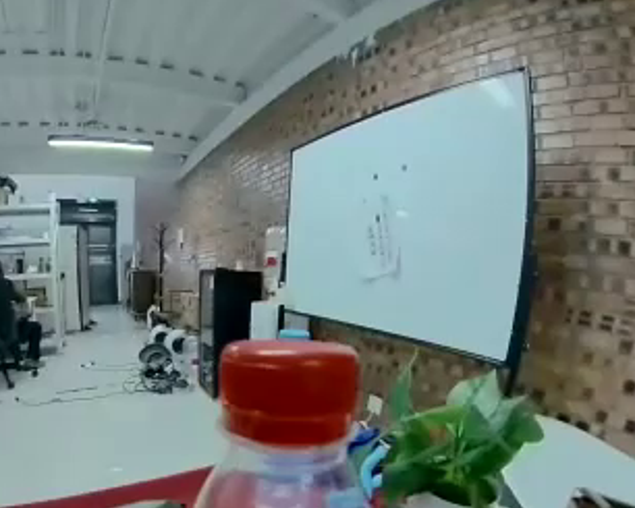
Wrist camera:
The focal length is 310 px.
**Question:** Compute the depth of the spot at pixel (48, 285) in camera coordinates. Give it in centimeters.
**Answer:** about 336.5 centimeters

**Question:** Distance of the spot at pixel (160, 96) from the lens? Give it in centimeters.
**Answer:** about 314.7 centimeters

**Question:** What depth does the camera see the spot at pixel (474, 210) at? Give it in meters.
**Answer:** about 0.984 meters

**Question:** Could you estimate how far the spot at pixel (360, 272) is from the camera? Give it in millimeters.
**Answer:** about 1325 millimeters

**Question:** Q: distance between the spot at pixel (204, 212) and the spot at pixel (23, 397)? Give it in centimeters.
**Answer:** about 273.3 centimeters

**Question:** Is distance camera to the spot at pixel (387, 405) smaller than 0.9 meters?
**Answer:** no

